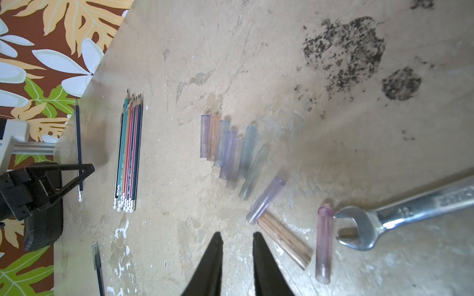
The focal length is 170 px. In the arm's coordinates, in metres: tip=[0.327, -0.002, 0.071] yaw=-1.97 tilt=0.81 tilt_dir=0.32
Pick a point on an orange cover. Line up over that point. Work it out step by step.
Orange cover: at (284, 239)
Where the gripper would land: (276, 217)
Error right in the picture ≈ 0.006 m
Error up in the picture ≈ -0.017 m
Picture right, in the arm's axes = (cos(yaw), sin(yaw)) = (cos(-1.97), sin(-1.97)) = (-0.389, -0.921)
Picture up, in the arm's axes = (-sin(yaw), cos(yaw)) = (0.921, -0.389)
Move = error right × picture right + error up × picture up = 0.006 × (-0.389, -0.921) + (-0.017) × (0.921, -0.389) = (-0.018, 0.001) m
New position = tip + move = (0.327, -0.002) + (-0.018, 0.001) = (0.309, -0.001) m
Length of the move = √((-0.018)² + 0.001²) = 0.018 m
Lined up before the move (within 0.02 m)? 0.018 < 0.02, so yes
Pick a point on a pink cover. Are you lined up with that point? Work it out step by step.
Pink cover: at (324, 243)
Where the gripper would land: (276, 217)
Error right in the picture ≈ 0.036 m
Error up in the picture ≈ -0.013 m
Picture right, in the arm's axes = (cos(yaw), sin(yaw)) = (cos(-1.97), sin(-1.97)) = (-0.389, -0.921)
Picture up, in the arm's axes = (-sin(yaw), cos(yaw)) = (0.921, -0.389)
Move = error right × picture right + error up × picture up = 0.036 × (-0.389, -0.921) + (-0.013) × (0.921, -0.389) = (-0.026, -0.028) m
New position = tip + move = (0.327, -0.002) + (-0.026, -0.028) = (0.301, -0.030) m
Length of the move = √((-0.026)² + (-0.028)²) = 0.038 m
Lined up (within 0.02 m)? 0.038 ≥ 0.02, so no
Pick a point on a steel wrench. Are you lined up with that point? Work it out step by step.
Steel wrench: at (397, 220)
Where the gripper would land: (276, 217)
Error right in the picture ≈ 0.077 m
Error up in the picture ≈ 0.010 m
Picture right, in the arm's axes = (cos(yaw), sin(yaw)) = (cos(-1.97), sin(-1.97)) = (-0.389, -0.921)
Picture up, in the arm's axes = (-sin(yaw), cos(yaw)) = (0.921, -0.389)
Move = error right × picture right + error up × picture up = 0.077 × (-0.389, -0.921) + 0.010 × (0.921, -0.389) = (-0.021, -0.075) m
New position = tip + move = (0.327, -0.002) + (-0.021, -0.075) = (0.306, -0.077) m
Length of the move = √((-0.021)² + (-0.075)²) = 0.078 m
Lined up (within 0.02 m)? 0.078 ≥ 0.02, so no
